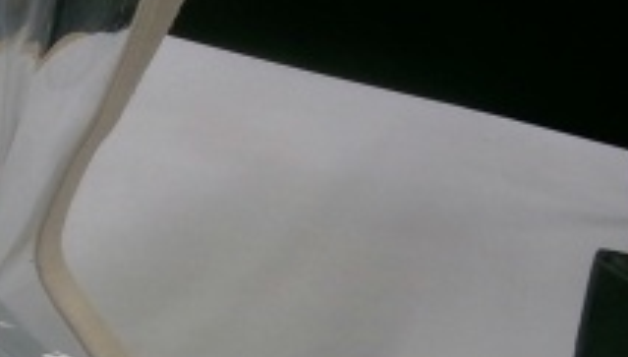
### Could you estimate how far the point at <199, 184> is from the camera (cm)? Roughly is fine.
35 cm

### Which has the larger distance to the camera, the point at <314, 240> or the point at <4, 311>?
The point at <314, 240>

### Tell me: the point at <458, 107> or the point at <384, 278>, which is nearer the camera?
The point at <384, 278>

